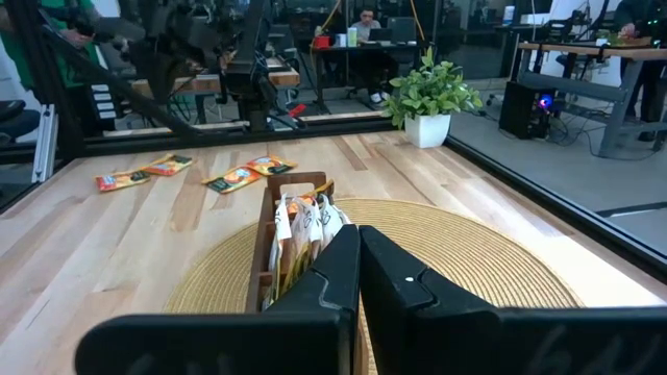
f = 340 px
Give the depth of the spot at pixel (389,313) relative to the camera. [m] 0.073 metres, roughly.
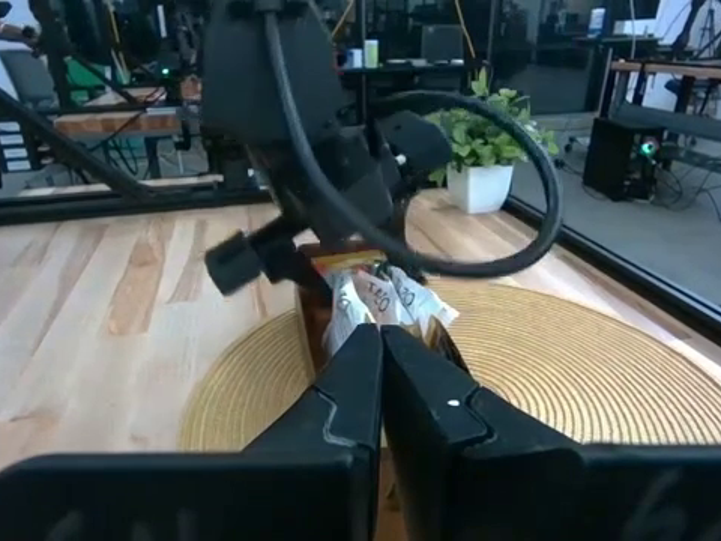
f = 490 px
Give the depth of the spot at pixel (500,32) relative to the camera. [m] 3.742 metres, roughly.
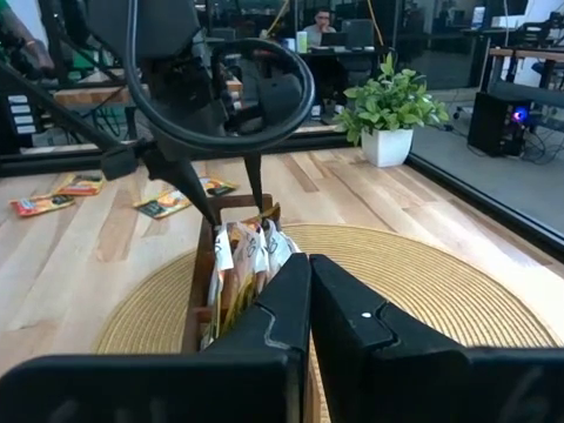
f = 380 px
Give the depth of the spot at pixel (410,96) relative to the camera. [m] 0.614 metres, roughly.
